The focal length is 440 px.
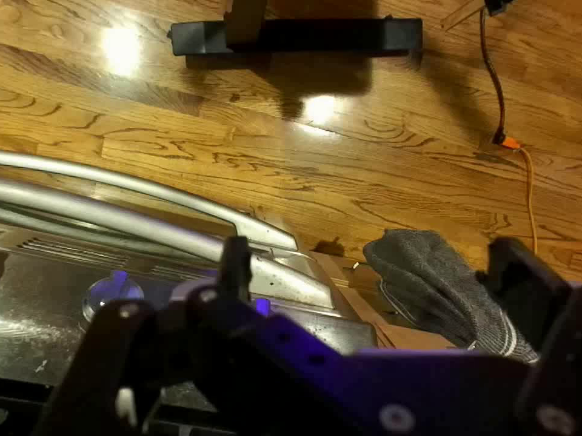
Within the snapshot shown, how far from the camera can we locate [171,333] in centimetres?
11.0

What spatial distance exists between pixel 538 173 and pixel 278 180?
826 millimetres

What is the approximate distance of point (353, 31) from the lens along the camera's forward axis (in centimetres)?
120.3

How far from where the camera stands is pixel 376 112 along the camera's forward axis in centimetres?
132.4

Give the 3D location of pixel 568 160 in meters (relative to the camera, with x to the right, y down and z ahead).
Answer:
(0.881, -0.182, 1.421)

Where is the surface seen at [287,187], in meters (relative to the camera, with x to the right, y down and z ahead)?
(-0.010, -0.091, 1.319)

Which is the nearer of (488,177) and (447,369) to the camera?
(447,369)

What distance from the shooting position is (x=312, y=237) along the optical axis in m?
1.350

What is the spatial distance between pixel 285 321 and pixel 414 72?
1.354 m

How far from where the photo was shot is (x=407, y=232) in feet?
2.994

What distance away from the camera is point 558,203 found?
1.442 metres

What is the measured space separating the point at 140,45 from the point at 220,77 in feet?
0.756

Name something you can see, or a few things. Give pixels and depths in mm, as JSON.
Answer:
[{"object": "towel", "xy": [436, 284], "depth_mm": 690}]

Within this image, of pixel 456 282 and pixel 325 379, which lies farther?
pixel 456 282

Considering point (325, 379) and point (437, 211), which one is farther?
point (437, 211)

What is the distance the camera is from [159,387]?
0.115m

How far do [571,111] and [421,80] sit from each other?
0.498m

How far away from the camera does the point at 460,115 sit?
1.353 m
